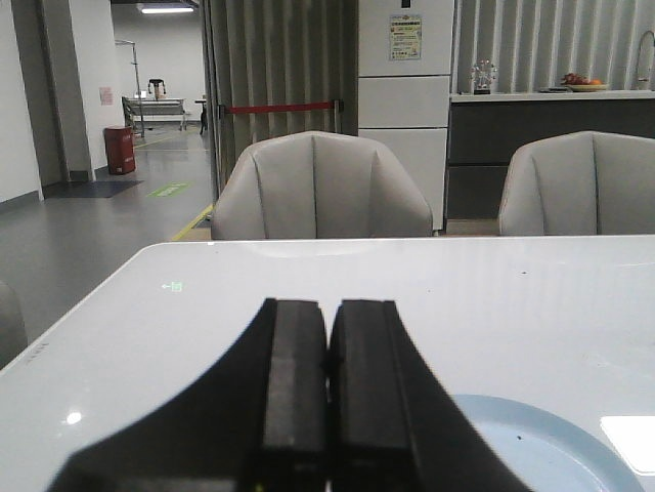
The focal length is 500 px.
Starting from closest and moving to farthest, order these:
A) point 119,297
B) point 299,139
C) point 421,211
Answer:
point 119,297
point 421,211
point 299,139

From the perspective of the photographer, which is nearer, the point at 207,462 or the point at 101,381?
the point at 207,462

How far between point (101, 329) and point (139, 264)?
0.226m

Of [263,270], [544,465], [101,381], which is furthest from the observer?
[263,270]

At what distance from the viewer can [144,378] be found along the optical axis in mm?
496

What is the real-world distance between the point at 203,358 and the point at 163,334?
0.266 feet

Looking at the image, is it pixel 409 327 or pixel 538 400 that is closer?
pixel 538 400

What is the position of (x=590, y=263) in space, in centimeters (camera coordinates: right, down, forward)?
(40.4, 6.3, 78.2)

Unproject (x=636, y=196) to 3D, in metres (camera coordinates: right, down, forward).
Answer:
(0.641, -0.056, 1.054)

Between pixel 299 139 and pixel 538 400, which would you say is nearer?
pixel 538 400

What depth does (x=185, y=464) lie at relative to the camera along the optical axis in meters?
0.063

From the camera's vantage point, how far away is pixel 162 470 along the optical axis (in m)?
0.062

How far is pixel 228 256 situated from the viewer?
85.0cm

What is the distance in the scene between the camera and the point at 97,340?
0.573 metres

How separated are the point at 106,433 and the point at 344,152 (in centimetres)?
86.8

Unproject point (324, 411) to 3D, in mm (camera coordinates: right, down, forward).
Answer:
(-1, 30, 79)

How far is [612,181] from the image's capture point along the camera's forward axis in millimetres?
1070

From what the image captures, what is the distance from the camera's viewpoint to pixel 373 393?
8.1 centimetres

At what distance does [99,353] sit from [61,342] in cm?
5.9

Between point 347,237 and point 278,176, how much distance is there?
0.212 metres

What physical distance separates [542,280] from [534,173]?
16.07 inches

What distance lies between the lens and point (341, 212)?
117.0 centimetres

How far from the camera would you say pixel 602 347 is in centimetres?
53.3
